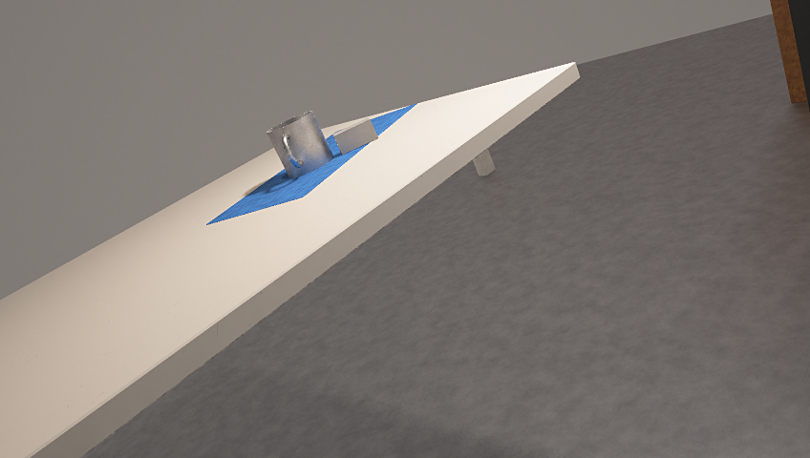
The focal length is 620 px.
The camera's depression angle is 18°.
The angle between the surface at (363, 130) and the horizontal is 90°.
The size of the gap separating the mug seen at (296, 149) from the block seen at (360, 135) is 15 mm.
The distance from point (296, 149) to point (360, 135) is 118 mm.
